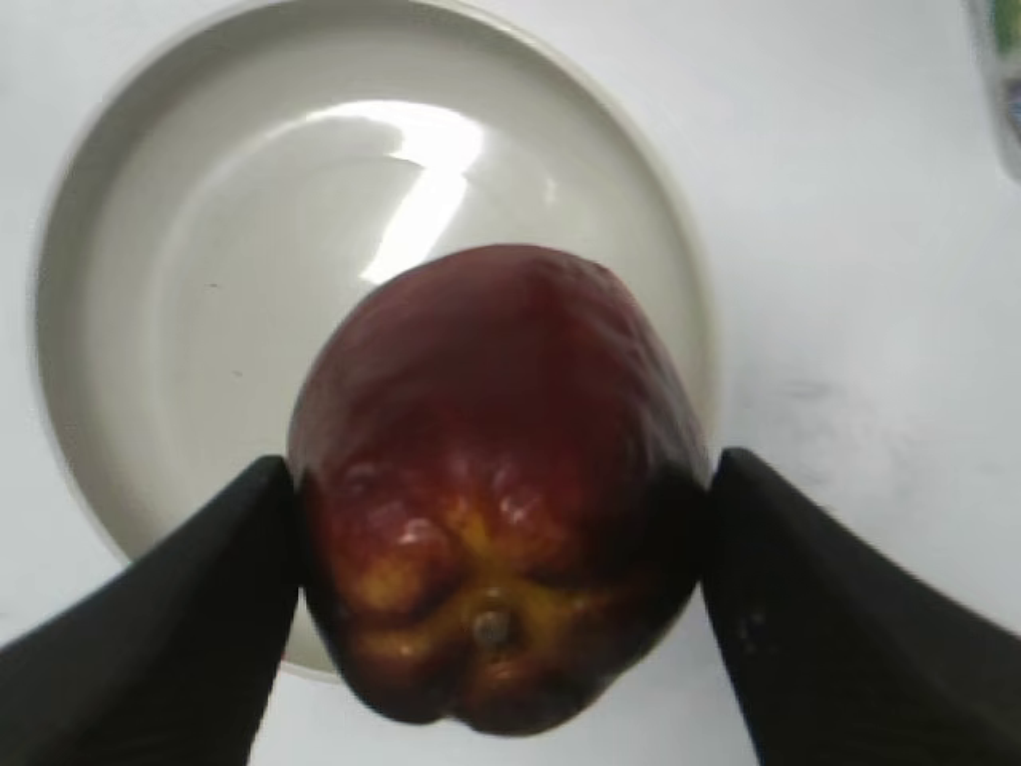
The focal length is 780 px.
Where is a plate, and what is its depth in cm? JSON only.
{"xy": [145, 272], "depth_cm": 23.4}
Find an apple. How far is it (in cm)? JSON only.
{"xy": [498, 481], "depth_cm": 9.2}
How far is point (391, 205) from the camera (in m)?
0.23
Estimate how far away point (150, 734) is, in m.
0.07
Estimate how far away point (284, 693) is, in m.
0.26
